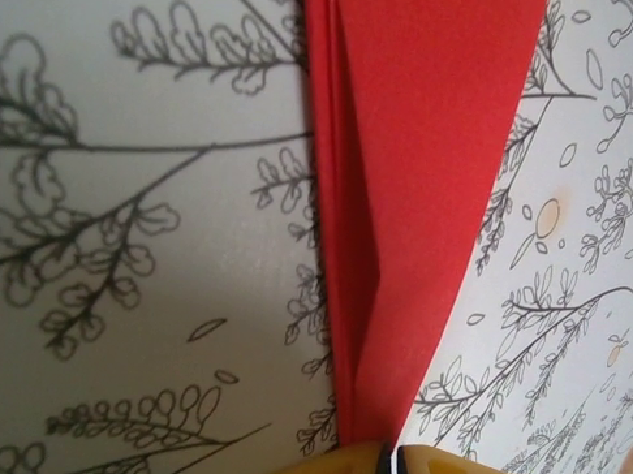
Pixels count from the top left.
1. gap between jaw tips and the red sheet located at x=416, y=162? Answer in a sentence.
Measured from the fingertips, the red sheet located at x=416, y=162 is 56 mm away.
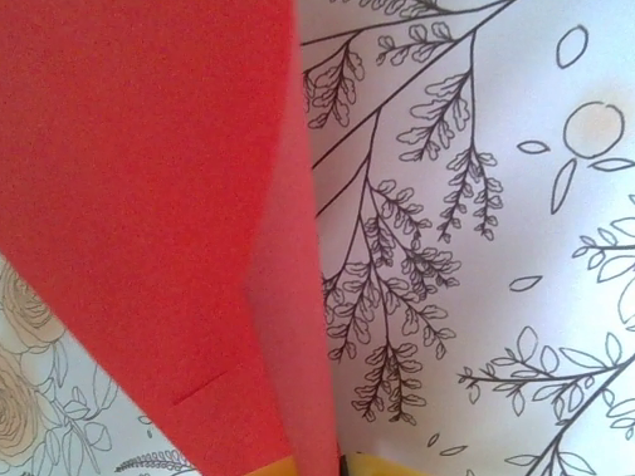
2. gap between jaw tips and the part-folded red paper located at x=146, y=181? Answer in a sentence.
Measured from the fingertips, the part-folded red paper located at x=146, y=181 is 69 mm away.
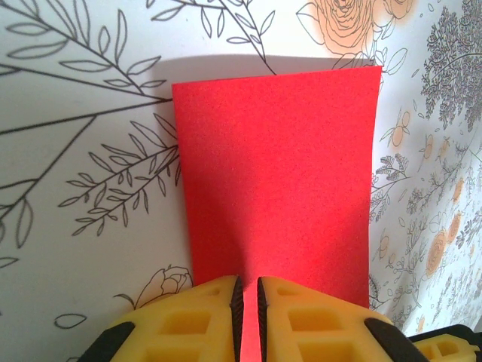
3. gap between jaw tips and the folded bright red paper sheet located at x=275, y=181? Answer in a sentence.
Measured from the fingertips, the folded bright red paper sheet located at x=275, y=181 is 35 mm away.
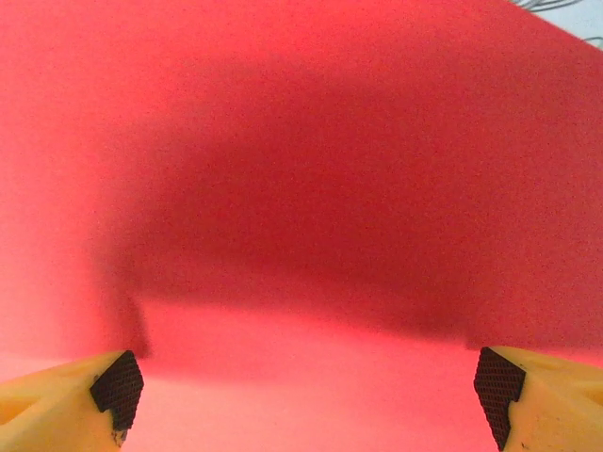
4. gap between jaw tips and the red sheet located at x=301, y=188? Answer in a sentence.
Measured from the fingertips, the red sheet located at x=301, y=188 is 45 mm away.
